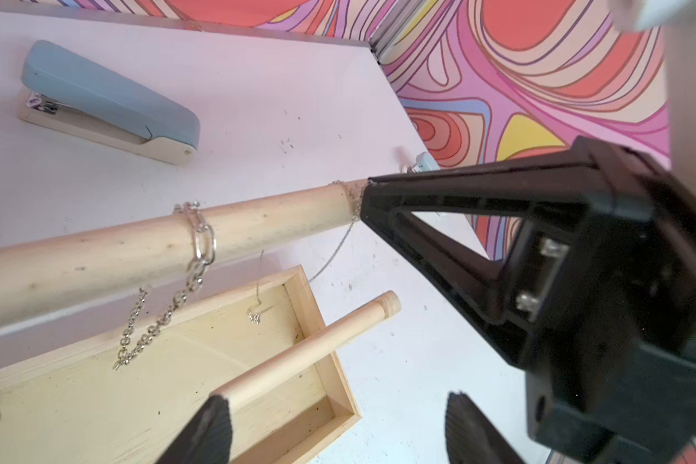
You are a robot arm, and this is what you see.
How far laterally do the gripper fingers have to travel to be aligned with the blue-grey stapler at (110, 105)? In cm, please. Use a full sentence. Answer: In the left-right direction, the blue-grey stapler at (110, 105) is displaced from the claw by 20.2 centimetres to the left.
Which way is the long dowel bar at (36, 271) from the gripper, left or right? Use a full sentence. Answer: The long dowel bar at (36, 271) lies to the gripper's left.
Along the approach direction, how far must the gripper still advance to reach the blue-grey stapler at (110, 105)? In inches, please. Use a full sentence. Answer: Along the tool axis, the blue-grey stapler at (110, 105) sits beyond the tool tip by 10.7 inches.
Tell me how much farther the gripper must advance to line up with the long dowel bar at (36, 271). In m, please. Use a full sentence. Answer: The axial distance from the jaws to the long dowel bar at (36, 271) is 0.010 metres.
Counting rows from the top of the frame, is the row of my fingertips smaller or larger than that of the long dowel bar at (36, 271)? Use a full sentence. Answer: The row number is larger for the fingertips.
